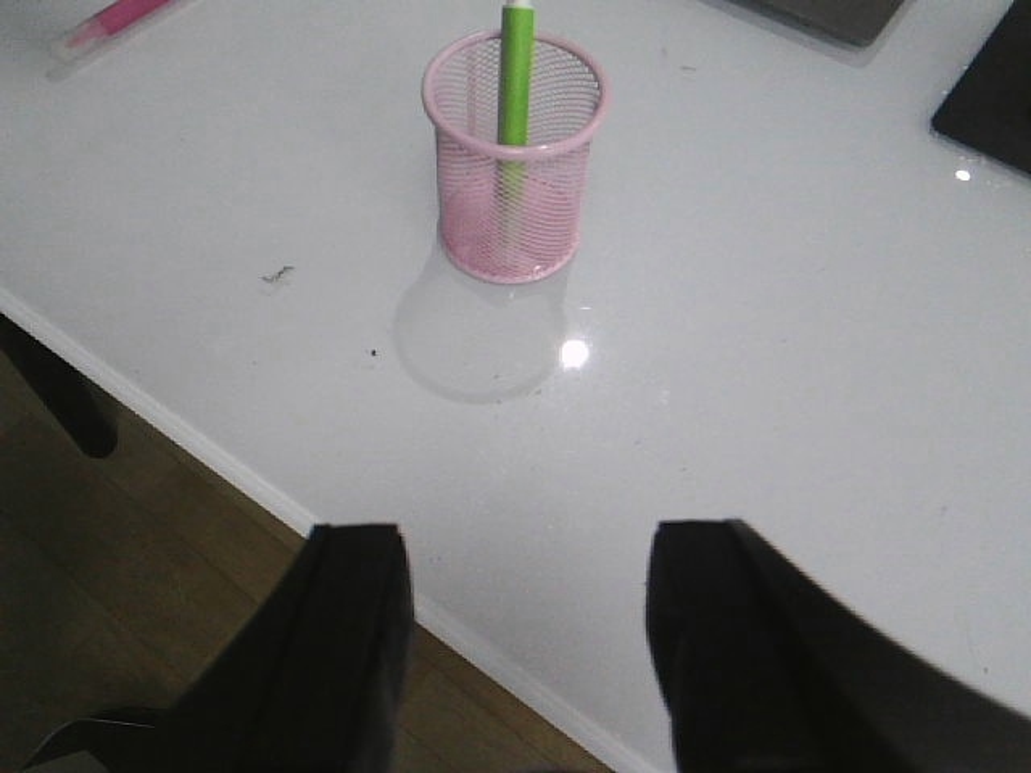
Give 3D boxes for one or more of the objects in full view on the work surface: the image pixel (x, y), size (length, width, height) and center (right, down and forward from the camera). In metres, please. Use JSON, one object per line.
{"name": "pink mesh pen holder", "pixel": [509, 214], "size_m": [0.085, 0.084, 0.101], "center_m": [-0.002, -0.115, 0.415]}

